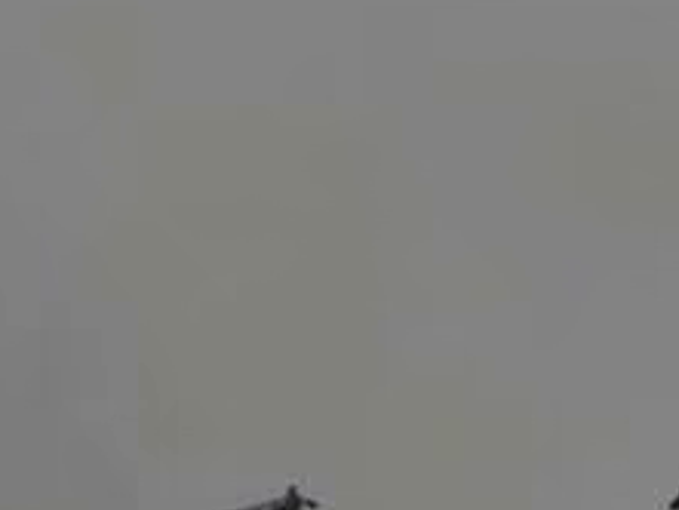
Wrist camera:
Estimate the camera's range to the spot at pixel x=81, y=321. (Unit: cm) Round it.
65 centimeters
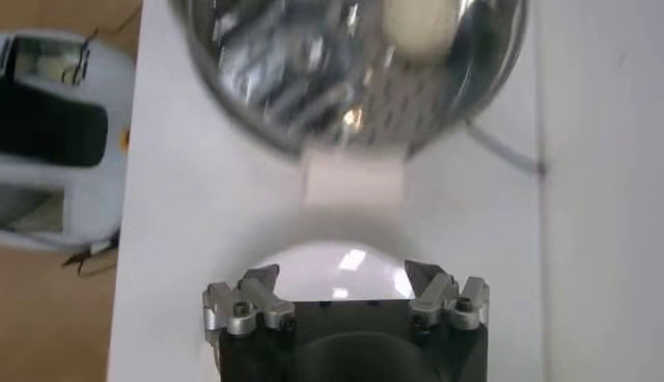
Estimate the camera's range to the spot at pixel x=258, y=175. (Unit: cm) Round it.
46 centimeters
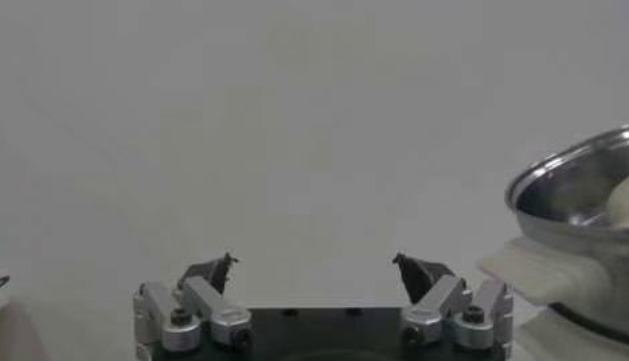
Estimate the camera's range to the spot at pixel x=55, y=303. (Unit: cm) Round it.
66 centimeters
